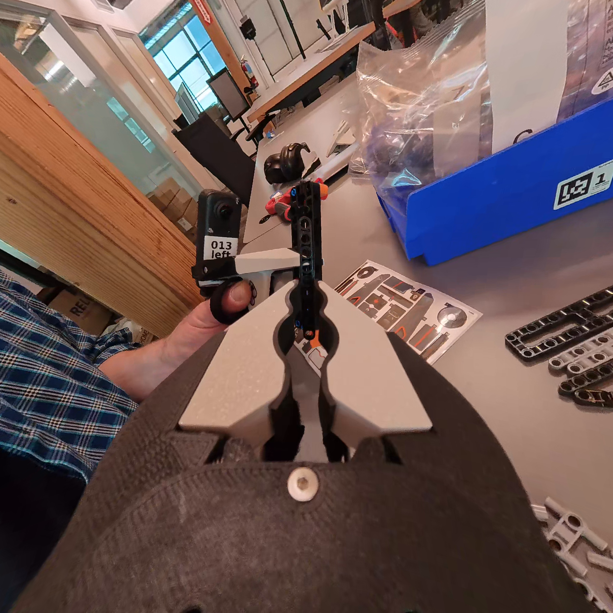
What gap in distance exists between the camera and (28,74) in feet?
8.24

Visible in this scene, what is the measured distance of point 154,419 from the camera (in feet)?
0.21

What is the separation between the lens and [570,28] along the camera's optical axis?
15.4cm

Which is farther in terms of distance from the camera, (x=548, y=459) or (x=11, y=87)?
(x=11, y=87)

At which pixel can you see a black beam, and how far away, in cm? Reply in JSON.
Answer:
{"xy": [306, 248], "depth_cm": 14.7}

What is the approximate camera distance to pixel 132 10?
412.6 centimetres

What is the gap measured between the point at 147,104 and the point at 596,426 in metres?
5.30

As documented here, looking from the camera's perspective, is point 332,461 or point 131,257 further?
point 131,257

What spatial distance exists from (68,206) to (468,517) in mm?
596

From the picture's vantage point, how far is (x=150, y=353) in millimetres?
276

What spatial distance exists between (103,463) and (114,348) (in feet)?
1.16

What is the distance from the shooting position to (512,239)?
263mm

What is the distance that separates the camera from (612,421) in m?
0.15

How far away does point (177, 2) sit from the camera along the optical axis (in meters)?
4.23

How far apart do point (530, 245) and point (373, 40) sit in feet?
5.59

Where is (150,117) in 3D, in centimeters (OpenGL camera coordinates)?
(-222.6, 270.5, -367.1)

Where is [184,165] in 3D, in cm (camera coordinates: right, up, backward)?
(-180.6, 208.4, -379.4)

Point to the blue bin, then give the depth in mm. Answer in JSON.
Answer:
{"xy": [504, 205], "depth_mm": 234}

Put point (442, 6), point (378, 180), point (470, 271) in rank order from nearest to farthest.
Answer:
point (378, 180)
point (470, 271)
point (442, 6)
